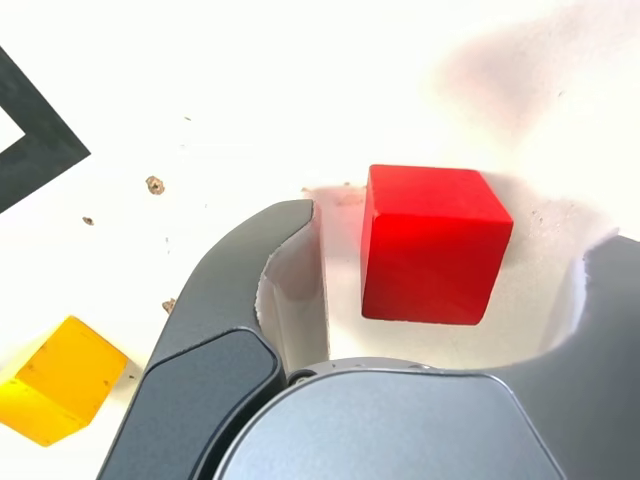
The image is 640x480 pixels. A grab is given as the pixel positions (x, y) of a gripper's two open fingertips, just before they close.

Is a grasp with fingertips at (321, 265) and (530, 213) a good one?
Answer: Yes

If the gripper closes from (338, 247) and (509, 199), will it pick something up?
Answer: Yes

